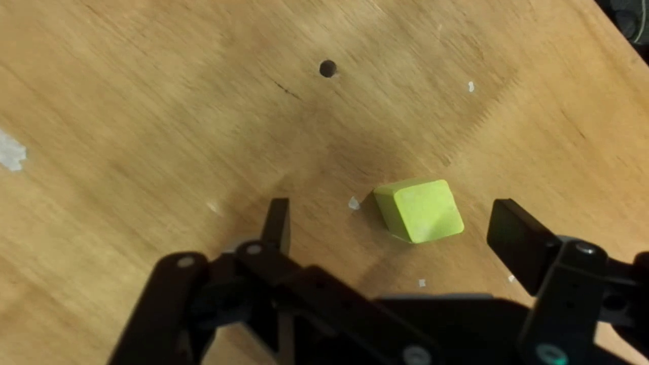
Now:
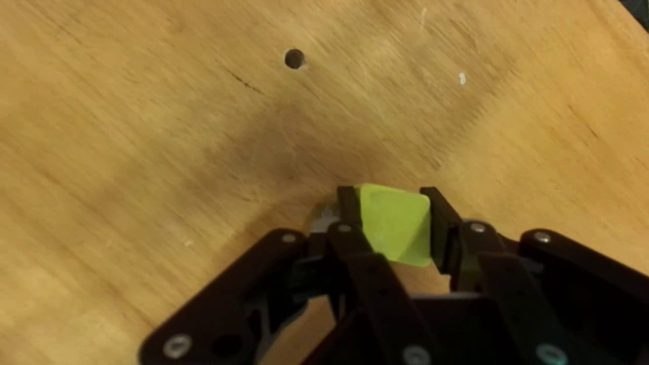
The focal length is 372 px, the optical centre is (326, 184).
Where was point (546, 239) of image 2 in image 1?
on the gripper
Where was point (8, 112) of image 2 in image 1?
[85, 114]
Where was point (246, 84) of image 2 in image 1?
[286, 90]
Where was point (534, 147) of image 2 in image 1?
[530, 147]
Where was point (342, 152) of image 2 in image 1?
[367, 151]
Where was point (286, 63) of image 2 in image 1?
[320, 72]
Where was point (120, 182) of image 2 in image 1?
[181, 175]
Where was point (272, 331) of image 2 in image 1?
on the gripper
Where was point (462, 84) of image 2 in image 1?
[471, 91]
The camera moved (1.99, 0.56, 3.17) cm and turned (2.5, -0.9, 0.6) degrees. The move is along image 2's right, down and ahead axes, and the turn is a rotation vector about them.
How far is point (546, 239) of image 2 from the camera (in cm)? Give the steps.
Same point in image 1: it moves with the camera, so can't triangulate
Depth by eye ≈ 11.7 cm
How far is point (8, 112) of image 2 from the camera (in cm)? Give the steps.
Same point in image 1: (85, 114)
Lens distortion: small
With the camera's turn undone = (85, 114) rotated by (-2.5, 0.9, -0.6) degrees = (94, 134)
Disparity in x = 94 - 8 = 86 px
Pixels from centre = 94 - 326 = -232 px
Depth = (focal length · move right - pixels from centre · move ahead) / disparity = (372 · 1.99 - (-232) · 3.17) / 86 = (740.28 - (-735.44)) / 86 = 1475.72 / 86 = 17.2 cm
